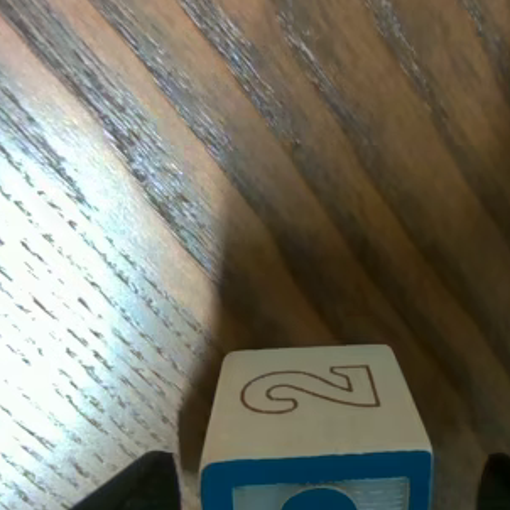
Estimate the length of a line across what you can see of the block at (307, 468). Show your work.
Real span ≈ 2.9 cm
Endpoints: (201, 468), (431, 468)
Span in pixels = 431 - 201 = 230 px
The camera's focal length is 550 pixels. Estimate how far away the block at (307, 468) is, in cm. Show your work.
Depth = focal length × real span / span in pixels = 550 × 2.9 / 230 = 6.9 cm
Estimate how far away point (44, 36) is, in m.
0.077
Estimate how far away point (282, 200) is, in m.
0.088
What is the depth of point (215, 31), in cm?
7.9
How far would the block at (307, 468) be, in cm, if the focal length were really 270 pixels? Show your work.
Depth = focal length × real span / span in pixels = 270 × 2.9 / 230 = 3.4 cm
